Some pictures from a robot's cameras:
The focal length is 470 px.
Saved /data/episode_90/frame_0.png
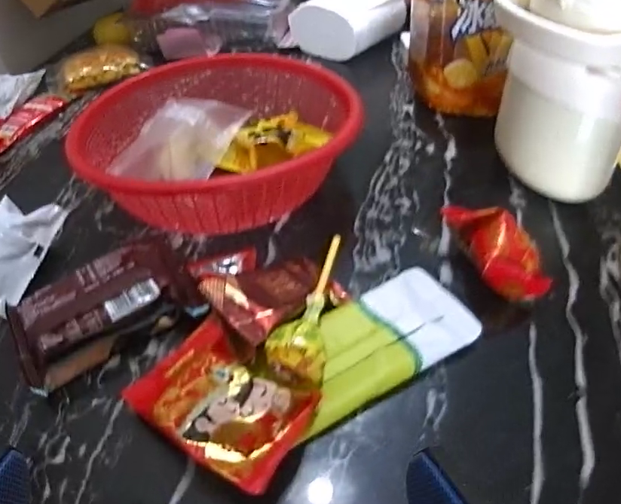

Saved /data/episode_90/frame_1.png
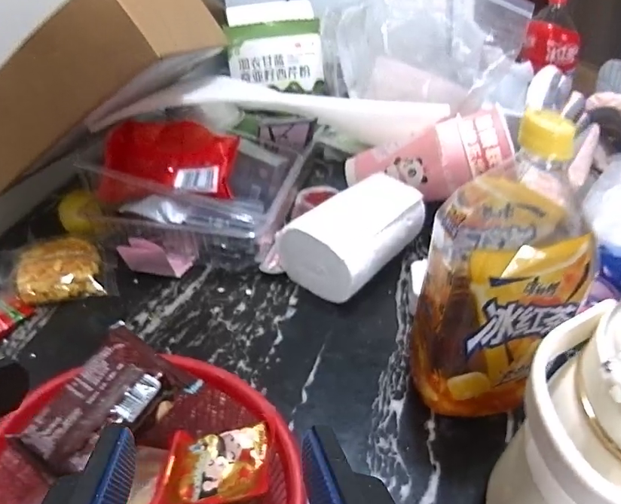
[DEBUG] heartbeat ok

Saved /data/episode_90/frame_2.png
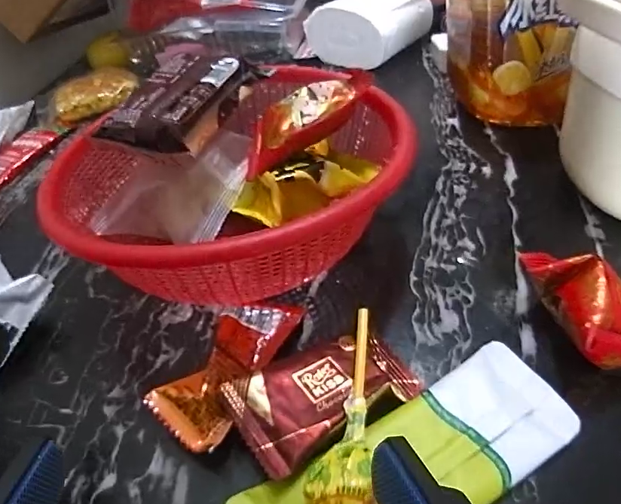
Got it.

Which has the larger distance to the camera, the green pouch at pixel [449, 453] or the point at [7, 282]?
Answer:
The point at [7, 282].
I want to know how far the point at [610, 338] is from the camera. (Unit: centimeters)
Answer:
14.8 centimetres.
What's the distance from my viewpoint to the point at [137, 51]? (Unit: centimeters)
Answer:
42.7 centimetres.
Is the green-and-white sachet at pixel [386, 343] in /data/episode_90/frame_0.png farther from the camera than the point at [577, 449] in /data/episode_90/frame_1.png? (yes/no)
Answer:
Yes.
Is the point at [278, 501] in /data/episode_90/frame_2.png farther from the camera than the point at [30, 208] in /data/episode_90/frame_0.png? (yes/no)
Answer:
No.
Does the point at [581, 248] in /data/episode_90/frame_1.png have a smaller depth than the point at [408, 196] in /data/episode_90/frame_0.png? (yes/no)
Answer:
Yes.
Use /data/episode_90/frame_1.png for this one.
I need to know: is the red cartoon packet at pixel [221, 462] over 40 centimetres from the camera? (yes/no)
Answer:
No.
